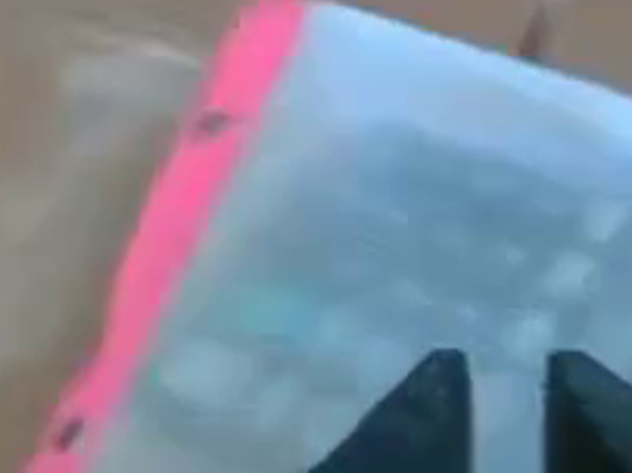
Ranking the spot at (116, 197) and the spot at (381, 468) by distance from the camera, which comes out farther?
The spot at (116, 197).
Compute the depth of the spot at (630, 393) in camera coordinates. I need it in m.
0.092 metres.
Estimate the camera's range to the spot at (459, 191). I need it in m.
0.276 metres.
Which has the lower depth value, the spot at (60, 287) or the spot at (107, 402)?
The spot at (107, 402).
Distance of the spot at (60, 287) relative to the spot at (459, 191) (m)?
0.136 metres.
